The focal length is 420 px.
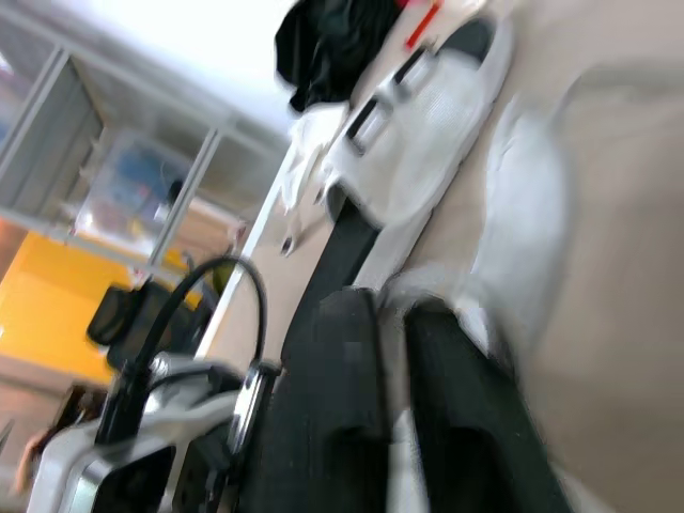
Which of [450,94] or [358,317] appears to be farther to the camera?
[450,94]

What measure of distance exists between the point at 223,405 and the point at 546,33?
0.904 feet

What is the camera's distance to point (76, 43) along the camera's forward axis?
0.948 metres

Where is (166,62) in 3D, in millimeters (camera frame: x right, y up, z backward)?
(-433, 485, -1005)

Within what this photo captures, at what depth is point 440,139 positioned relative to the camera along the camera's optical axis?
231 mm

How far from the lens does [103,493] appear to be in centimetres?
15.5

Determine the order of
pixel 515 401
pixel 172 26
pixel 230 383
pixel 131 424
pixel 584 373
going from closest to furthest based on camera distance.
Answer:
1. pixel 515 401
2. pixel 584 373
3. pixel 131 424
4. pixel 230 383
5. pixel 172 26

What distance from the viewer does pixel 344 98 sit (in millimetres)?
556

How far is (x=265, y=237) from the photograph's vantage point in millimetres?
758

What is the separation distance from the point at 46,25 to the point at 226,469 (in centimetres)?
118.9

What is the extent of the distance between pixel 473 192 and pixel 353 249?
3.09 inches

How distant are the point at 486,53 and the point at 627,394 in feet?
0.632

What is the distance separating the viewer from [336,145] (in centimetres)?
22.4

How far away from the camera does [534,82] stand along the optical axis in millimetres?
222

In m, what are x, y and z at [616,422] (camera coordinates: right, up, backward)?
(0.077, -0.046, -0.116)

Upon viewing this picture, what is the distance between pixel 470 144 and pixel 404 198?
0.050 metres

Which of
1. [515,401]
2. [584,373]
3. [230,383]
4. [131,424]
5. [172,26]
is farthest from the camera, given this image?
[172,26]

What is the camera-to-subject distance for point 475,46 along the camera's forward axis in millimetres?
237

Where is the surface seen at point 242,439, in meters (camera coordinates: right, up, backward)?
(-0.047, -0.084, -0.193)

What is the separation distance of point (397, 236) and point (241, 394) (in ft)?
0.390

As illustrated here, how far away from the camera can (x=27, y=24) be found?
35.70 inches

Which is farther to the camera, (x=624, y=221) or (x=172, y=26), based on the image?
(x=172, y=26)

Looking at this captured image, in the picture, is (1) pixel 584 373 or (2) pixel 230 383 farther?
(2) pixel 230 383
